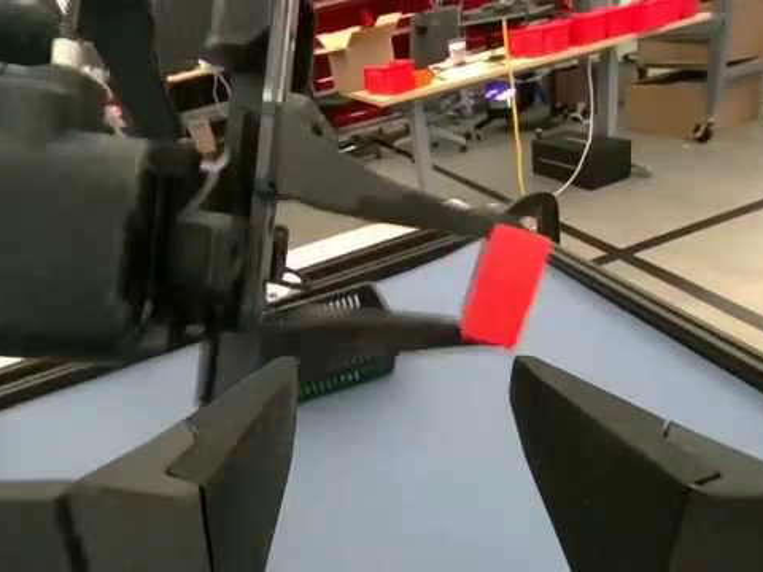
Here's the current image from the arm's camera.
(1) Would the red block located at (518, 248) remain out ahead of the end effector after it moves 17 mm forward?
Solution: Yes
(2) Compute the up-down displacement of the red block located at (518, 248) from the gripper's pointing axis in the tool frame.
Solution: 17 mm up
(3) The red block located at (518, 248) is on the left or the right of the end effector?
Solution: Right
